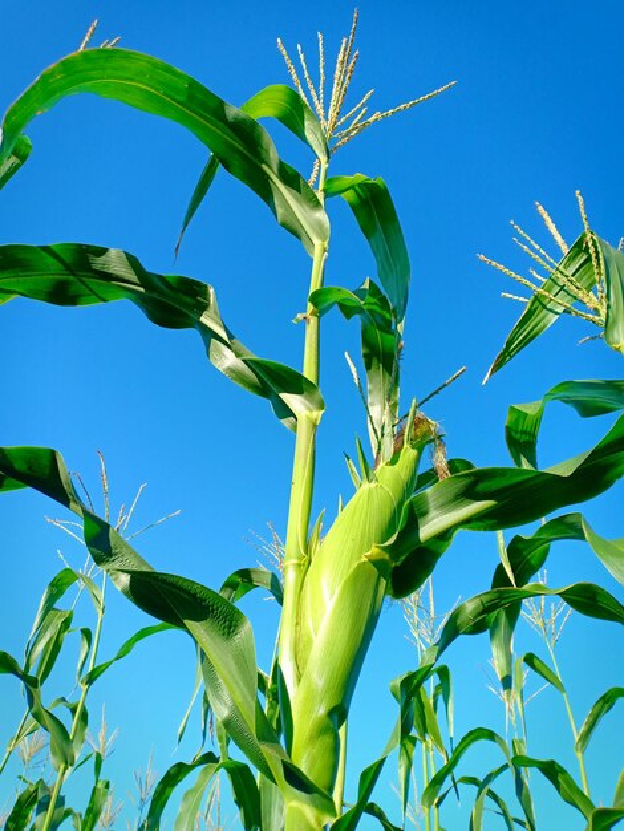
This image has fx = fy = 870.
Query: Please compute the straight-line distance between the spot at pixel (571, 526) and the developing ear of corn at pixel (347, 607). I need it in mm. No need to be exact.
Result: 246 millimeters
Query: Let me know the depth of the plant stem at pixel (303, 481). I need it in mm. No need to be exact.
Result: 807 millimeters
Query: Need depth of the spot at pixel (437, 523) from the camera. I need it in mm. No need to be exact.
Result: 758 millimeters
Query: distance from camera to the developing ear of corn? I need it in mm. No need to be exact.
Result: 694 millimeters
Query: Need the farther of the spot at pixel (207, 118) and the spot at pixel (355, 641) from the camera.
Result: the spot at pixel (207, 118)
